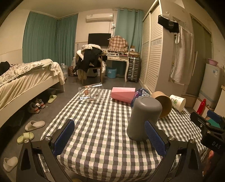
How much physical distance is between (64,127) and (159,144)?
0.333 ft

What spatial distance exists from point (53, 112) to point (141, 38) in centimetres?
289.4

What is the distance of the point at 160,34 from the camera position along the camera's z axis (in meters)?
1.028

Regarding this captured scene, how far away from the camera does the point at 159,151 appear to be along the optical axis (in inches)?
2.43

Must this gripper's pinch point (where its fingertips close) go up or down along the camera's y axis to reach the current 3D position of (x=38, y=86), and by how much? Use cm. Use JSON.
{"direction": "up", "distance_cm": 16.4}

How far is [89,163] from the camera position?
0.428 ft

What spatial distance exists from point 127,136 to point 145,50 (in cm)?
233.9

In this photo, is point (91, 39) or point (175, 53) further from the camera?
point (91, 39)

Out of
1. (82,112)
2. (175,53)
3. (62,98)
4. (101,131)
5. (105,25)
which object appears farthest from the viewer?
(105,25)

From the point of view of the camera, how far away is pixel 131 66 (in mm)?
2197

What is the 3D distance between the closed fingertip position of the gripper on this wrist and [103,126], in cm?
11.6

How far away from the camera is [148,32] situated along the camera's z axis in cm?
153.1

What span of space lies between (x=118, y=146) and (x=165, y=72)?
132.9 cm

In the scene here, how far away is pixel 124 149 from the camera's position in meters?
0.168

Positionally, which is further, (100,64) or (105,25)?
(105,25)

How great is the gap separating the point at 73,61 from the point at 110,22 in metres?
1.851

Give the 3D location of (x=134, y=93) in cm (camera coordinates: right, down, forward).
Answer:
(9.7, -1.0, 32.7)

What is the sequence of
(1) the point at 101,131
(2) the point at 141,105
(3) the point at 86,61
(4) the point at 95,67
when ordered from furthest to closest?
(4) the point at 95,67
(3) the point at 86,61
(1) the point at 101,131
(2) the point at 141,105

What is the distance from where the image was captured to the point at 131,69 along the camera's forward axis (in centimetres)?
223.4

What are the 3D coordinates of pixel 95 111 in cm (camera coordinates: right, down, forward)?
(-5.0, 5.3, 29.5)

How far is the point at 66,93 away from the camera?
1524mm

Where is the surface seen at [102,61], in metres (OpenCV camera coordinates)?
(-0.148, -0.763, 1.832)

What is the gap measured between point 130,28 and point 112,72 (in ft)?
5.112

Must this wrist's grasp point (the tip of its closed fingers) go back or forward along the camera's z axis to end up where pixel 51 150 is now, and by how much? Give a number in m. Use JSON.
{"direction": "back", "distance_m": 0.083}

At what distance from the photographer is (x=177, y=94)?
47.32 inches

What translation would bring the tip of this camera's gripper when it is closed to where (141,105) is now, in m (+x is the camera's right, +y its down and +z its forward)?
(0.065, -0.016, 0.036)

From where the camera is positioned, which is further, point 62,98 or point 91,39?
point 91,39
